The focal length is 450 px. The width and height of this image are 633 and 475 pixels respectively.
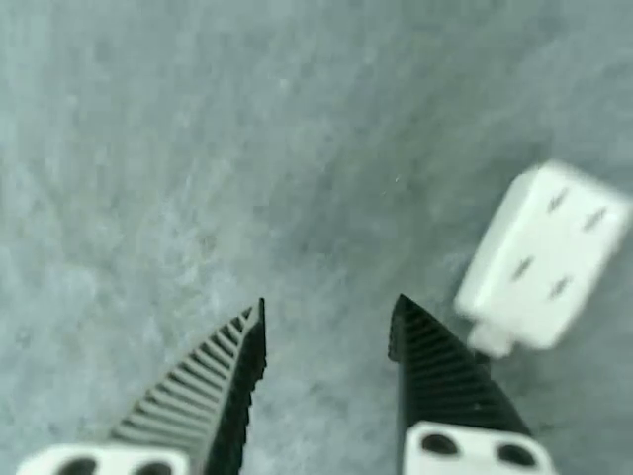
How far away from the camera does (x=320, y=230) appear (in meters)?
0.167

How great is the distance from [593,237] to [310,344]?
10.1cm

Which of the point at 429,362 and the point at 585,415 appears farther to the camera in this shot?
the point at 585,415

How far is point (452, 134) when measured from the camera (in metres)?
0.160

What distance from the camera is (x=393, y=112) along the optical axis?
0.524 feet

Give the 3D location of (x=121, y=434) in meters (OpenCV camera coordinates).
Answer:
(-0.032, 0.035, 0.079)

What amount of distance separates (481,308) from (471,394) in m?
0.060

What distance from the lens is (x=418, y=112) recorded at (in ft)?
0.522

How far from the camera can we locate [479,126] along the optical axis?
15.9 centimetres

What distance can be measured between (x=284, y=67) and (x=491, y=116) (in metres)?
0.074

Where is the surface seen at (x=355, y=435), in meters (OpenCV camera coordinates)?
(0.018, 0.077, 0.173)

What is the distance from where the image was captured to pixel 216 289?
0.172m

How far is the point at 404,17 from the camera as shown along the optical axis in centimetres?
15.4

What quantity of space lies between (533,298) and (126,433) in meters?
0.120

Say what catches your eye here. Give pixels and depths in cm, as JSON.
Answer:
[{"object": "white plastic socket block", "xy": [544, 261], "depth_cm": 13.9}]

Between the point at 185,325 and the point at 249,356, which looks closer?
the point at 249,356

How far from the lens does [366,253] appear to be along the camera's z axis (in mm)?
167
